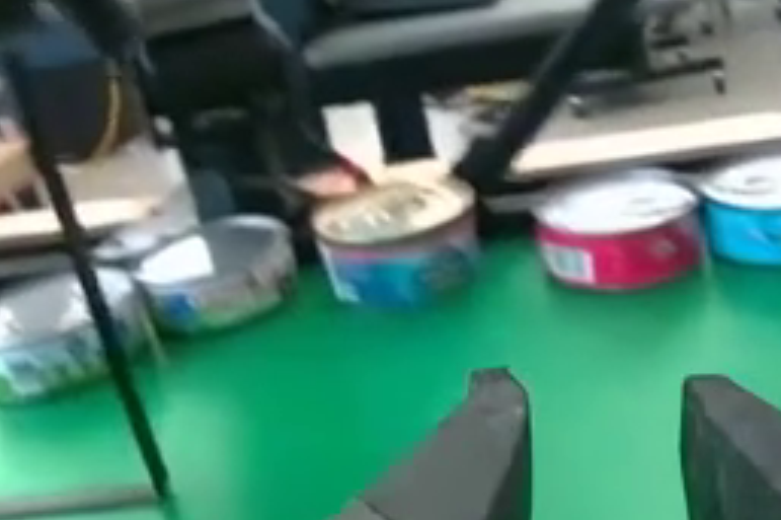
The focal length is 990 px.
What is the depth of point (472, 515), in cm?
7.2
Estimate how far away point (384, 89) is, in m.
0.90
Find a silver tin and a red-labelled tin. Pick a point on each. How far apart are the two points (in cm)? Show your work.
Silver tin: at (217, 278), depth ~ 50.7 cm
Red-labelled tin: at (621, 244), depth ~ 47.7 cm
Gap in the image plane ~ 20.6 cm
Depth gap = 50.7 - 47.7 = 3.0 cm
Straight-line distance = sqrt(gap in the image plane**2 + depth gap**2) = sqrt(20.6**2 + 3.0**2) = 20.8 cm
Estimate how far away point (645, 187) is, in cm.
52.7
